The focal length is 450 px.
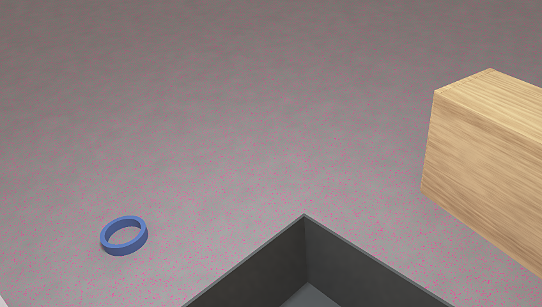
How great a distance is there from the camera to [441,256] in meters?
0.863

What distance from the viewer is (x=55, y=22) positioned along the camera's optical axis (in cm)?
225.4

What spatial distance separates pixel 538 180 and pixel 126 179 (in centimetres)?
90.2

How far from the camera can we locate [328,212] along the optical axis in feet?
3.239

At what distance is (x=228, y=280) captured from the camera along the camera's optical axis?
66.1cm

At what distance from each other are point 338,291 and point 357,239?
16.9cm

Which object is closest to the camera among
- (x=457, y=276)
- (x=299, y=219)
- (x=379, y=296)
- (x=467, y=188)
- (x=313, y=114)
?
(x=379, y=296)

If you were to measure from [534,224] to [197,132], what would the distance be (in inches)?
34.18

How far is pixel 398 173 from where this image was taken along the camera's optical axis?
1078 millimetres

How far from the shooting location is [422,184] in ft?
3.280

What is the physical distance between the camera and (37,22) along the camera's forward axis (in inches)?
90.05

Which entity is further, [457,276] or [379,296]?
[457,276]

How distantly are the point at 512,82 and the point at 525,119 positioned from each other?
0.463 feet

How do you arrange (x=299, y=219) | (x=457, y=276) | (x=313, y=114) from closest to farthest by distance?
(x=299, y=219) → (x=457, y=276) → (x=313, y=114)

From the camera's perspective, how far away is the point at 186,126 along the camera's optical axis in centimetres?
133.1

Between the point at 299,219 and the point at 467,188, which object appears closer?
the point at 299,219

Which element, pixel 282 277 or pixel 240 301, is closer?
pixel 240 301

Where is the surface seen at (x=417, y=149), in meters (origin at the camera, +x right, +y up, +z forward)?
(0.372, 0.011, 1.149)

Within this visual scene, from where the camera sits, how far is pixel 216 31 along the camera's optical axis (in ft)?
6.442

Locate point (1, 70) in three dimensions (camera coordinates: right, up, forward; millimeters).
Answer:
(-1080, 334, 1807)

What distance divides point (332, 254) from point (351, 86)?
833 mm

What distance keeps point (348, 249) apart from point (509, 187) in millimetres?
331

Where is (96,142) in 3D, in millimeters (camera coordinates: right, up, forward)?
(-505, 32, 1303)
